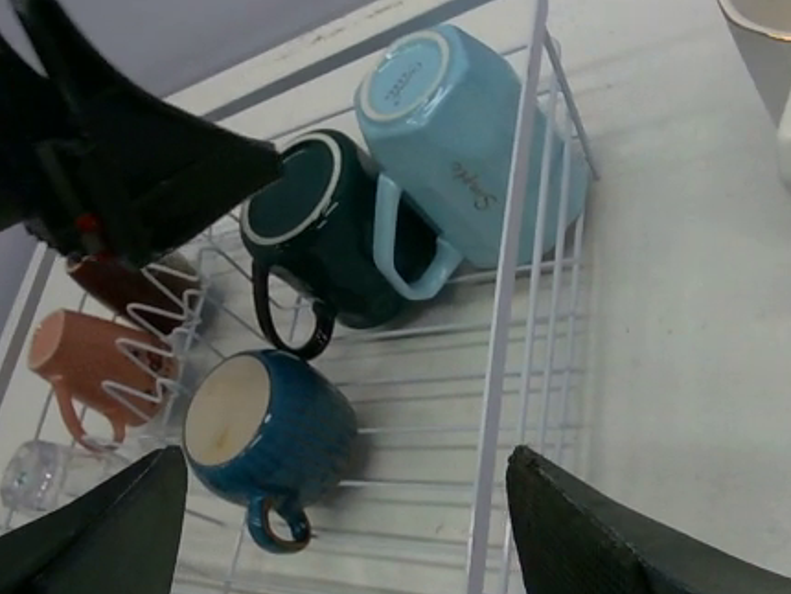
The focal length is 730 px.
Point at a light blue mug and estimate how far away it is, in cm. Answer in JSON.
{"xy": [438, 100], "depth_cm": 30.1}
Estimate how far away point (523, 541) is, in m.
0.142
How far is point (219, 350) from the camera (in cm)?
55.0
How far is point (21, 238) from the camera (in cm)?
88.6
